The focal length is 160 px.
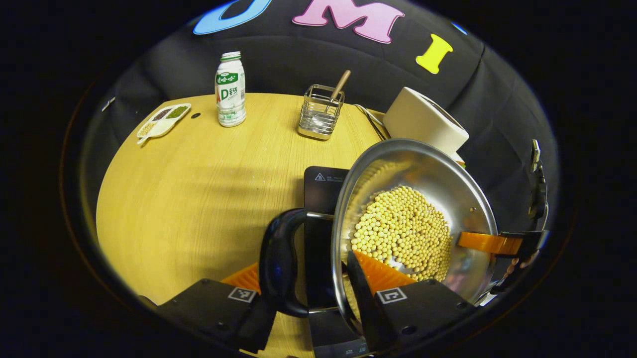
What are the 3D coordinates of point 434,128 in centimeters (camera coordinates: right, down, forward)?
(23.3, -12.2, 24.3)

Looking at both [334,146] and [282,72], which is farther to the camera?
[282,72]

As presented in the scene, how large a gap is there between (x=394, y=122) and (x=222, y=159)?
43.2 cm

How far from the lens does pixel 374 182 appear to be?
0.612 feet

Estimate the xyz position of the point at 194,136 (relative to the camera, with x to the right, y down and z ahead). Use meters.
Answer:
(-0.281, -0.115, 0.265)

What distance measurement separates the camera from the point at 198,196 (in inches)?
7.81

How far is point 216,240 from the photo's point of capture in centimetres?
16.9

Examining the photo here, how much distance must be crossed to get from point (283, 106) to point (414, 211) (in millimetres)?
424

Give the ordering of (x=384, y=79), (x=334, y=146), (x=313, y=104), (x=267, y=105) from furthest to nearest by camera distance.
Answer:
(x=384, y=79) > (x=267, y=105) > (x=334, y=146) > (x=313, y=104)

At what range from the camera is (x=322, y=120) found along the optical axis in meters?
0.299

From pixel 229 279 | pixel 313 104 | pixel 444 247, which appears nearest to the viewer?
pixel 229 279

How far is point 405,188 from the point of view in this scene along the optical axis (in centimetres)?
21.1

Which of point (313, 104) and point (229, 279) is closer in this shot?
point (229, 279)

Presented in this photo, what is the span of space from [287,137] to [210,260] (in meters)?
0.291

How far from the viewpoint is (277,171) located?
0.261 metres

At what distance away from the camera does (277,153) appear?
28.6 centimetres

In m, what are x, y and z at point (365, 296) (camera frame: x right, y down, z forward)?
(0.028, 0.079, 0.069)

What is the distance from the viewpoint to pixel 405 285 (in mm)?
64

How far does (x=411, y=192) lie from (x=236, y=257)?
26.6cm

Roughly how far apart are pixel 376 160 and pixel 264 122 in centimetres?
29.1

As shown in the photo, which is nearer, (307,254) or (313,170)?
(307,254)

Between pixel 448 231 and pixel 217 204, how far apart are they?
36.7 cm

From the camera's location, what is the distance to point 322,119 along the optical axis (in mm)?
298
